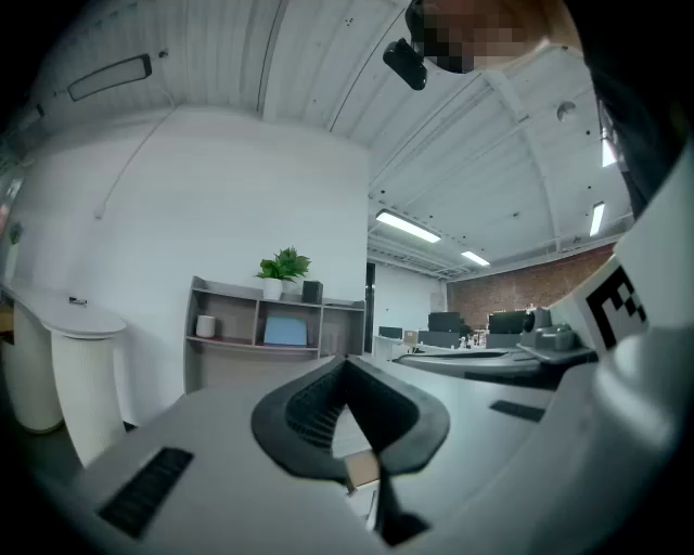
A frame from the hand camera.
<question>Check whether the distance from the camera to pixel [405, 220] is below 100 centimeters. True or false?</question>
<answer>false</answer>
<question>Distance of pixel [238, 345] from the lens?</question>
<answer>~60.9 centimeters</answer>
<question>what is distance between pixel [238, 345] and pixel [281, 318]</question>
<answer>~25.9 centimeters</answer>
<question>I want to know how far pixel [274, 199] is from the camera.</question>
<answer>~92.9 centimeters</answer>
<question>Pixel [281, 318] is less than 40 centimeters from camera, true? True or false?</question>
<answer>false</answer>
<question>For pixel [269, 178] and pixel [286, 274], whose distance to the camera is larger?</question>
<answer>pixel [269, 178]</answer>
